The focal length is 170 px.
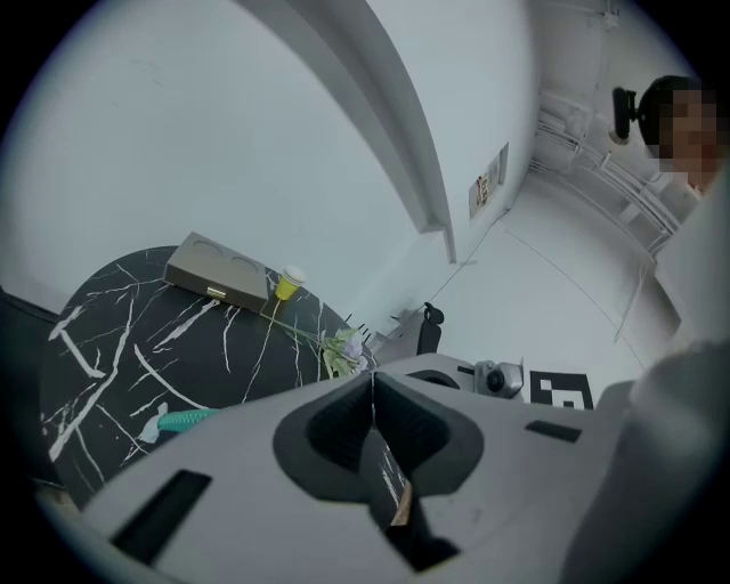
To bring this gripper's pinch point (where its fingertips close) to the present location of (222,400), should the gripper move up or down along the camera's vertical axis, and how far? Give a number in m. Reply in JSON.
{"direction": "down", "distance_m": 0.113}

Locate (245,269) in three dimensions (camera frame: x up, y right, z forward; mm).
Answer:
(54, -333, 411)

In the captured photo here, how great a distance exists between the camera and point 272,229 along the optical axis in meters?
0.542

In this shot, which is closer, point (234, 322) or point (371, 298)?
point (234, 322)

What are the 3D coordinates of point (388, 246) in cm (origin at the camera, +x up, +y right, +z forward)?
(26.3, 12.4, 103.3)

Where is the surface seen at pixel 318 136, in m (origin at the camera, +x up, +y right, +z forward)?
(0.481, -0.154, 0.422)

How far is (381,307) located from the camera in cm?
132.2

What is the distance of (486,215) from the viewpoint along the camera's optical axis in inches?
50.16

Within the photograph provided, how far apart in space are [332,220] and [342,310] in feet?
2.195

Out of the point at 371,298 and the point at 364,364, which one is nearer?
the point at 364,364

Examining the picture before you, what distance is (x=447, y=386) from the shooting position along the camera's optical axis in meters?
0.131

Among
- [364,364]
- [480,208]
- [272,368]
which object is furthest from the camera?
[480,208]

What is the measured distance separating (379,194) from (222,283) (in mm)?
697

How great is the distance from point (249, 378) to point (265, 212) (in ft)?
1.611

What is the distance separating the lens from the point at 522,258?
134.5cm

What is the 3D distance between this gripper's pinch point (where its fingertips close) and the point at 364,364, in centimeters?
37.7

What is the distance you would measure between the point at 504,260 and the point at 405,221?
122.3 cm

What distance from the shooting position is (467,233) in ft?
4.095

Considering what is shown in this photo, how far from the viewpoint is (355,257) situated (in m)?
0.912

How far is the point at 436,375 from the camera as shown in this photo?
0.453 ft

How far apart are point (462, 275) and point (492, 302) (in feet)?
1.290

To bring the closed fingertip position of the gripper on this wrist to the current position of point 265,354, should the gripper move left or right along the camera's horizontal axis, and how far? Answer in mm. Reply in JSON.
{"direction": "left", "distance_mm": 223}

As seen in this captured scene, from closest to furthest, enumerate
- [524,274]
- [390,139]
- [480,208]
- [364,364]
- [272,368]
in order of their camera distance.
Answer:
[272,368], [364,364], [390,139], [480,208], [524,274]

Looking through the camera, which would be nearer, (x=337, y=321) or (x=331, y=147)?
(x=331, y=147)

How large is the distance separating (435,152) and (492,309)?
4.782 ft

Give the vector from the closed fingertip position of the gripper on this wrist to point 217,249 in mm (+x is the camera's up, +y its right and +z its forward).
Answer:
(163, -415, 262)

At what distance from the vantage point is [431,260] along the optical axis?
1295mm
